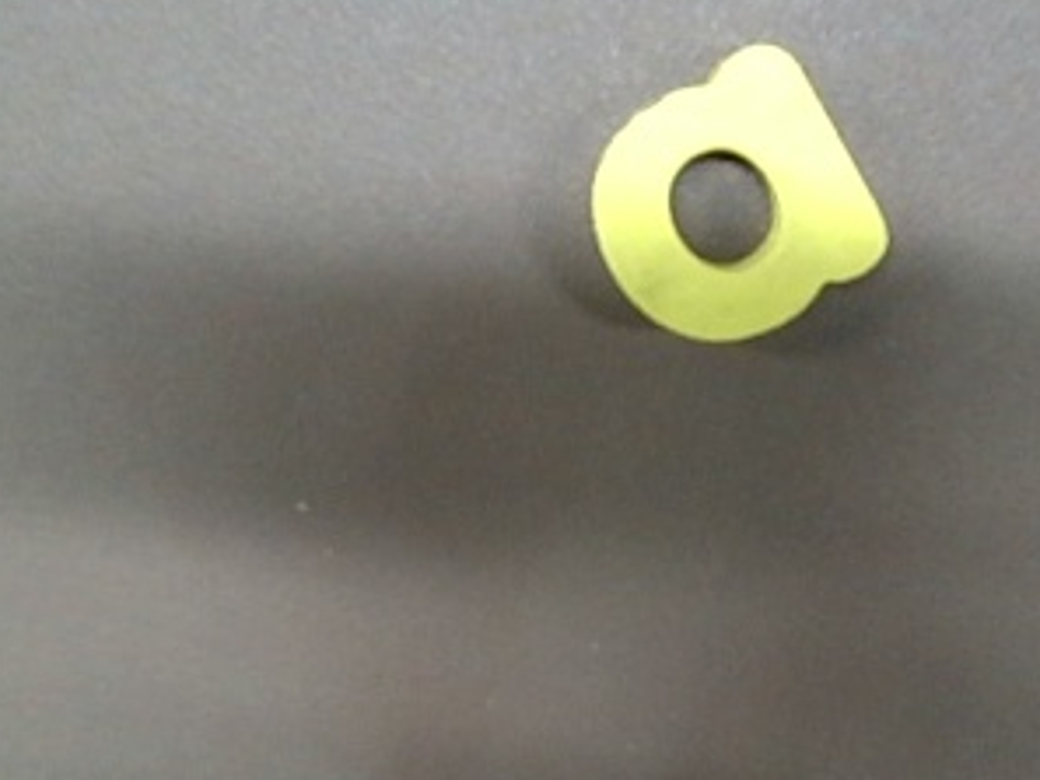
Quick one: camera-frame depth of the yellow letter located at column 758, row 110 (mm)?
128 millimetres

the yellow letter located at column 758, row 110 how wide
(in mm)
25 millimetres

